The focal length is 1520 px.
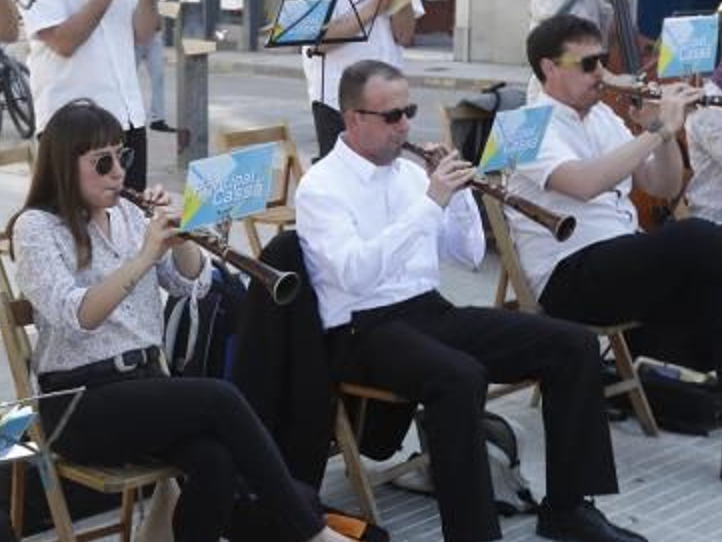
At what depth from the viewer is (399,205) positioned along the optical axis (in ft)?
15.2

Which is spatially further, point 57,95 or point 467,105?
point 467,105

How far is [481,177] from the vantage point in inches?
183

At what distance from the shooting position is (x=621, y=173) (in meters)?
5.18

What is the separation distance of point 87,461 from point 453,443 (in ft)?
3.31

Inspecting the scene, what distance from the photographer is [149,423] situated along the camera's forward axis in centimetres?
370

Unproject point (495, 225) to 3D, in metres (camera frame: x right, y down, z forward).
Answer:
(0.46, -0.16, 5.38)

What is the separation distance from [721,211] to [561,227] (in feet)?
4.14

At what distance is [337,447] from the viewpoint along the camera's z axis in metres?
4.93

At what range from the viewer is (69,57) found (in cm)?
566

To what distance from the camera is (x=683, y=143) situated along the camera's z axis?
5887 mm

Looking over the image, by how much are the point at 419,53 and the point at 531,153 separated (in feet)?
55.5

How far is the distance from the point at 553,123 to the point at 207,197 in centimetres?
181

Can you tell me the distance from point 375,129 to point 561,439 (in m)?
1.06

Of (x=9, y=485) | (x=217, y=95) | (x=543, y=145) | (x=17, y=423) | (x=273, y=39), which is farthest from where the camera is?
(x=217, y=95)

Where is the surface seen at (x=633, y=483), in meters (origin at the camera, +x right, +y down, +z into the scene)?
(0.89, 0.70, 5.11)

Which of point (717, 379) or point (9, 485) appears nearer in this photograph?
point (9, 485)

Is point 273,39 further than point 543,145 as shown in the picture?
Yes

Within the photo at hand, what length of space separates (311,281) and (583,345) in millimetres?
812

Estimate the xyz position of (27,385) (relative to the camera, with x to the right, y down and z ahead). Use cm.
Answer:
(-89, 30, 398)

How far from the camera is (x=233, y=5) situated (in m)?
23.9

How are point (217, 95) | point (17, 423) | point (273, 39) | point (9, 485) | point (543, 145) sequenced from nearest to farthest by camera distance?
point (17, 423) < point (9, 485) < point (543, 145) < point (273, 39) < point (217, 95)

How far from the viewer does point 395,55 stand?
6.82m
